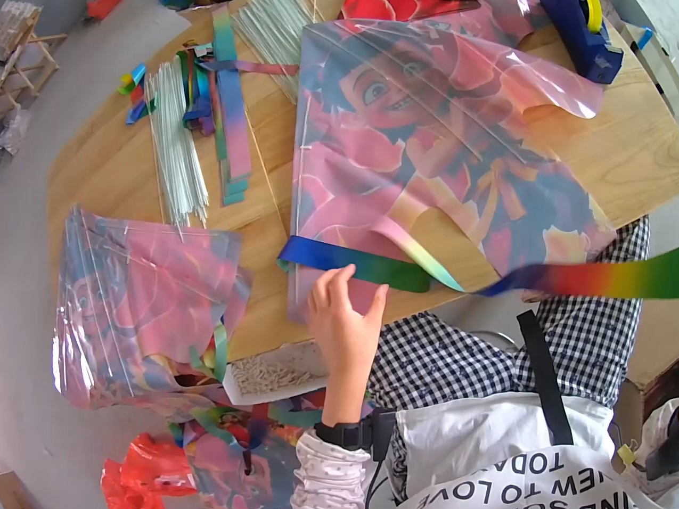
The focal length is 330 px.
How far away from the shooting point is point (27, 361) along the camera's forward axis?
1.22 metres

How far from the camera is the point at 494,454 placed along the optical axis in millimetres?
298

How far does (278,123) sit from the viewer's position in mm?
508

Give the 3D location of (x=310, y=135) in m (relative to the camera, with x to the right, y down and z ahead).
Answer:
(-0.042, -0.183, 0.482)

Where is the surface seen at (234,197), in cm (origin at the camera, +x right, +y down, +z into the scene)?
(-16.8, -9.5, 51.1)

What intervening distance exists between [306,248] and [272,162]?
0.15 meters

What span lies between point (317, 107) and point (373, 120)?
91 millimetres

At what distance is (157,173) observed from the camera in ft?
1.85

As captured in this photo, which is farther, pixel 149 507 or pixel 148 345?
pixel 149 507

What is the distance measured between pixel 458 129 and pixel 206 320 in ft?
1.60

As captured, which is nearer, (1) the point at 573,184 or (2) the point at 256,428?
(1) the point at 573,184

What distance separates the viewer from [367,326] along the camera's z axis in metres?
0.39

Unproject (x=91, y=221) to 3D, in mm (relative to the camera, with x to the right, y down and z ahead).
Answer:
(-562, -88, 591)

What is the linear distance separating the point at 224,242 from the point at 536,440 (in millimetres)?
533

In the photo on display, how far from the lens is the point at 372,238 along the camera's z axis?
17.85 inches

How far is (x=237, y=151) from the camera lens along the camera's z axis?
516mm

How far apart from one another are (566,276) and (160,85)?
83.2 cm

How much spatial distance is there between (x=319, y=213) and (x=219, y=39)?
45.7 centimetres

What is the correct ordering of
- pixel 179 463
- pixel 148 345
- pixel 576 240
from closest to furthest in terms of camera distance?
pixel 576 240 → pixel 148 345 → pixel 179 463

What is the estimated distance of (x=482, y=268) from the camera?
1.364ft

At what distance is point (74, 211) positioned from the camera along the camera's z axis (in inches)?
24.38

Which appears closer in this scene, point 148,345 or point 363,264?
point 363,264

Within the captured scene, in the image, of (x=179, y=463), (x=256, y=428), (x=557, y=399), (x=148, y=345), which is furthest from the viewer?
(x=179, y=463)
